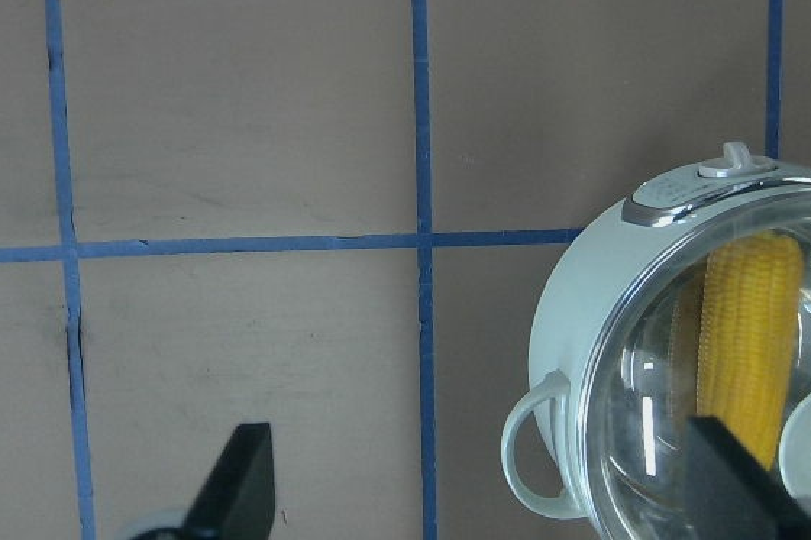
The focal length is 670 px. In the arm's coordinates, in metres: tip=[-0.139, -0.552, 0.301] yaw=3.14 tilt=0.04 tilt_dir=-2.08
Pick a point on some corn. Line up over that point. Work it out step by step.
Corn: pixel (749, 329)
Going straight down, the gripper lands at: (429, 248)
Error right in the image ≈ 0.176 m
Error up in the image ≈ -0.035 m
Image right, in the arm's axes = (cos(yaw), sin(yaw)) = (cos(3.14), sin(3.14)) = (-1.000, 0.002)
Image up, in the arm's axes = (-sin(yaw), cos(yaw)) = (-0.002, -1.000)
Move = error right × image right + error up × image up = 0.176 × (-1.000, 0.002) + (-0.035) × (-0.002, -1.000) = (-0.176, 0.035) m
Goal = tip + move = (-0.139, -0.552) + (-0.176, 0.035) = (-0.315, -0.517) m
Distance to move = √((-0.176)² + 0.035²) = 0.179 m
Already lined up (within 0.02 m)? 0.179 ≥ 0.02, so no
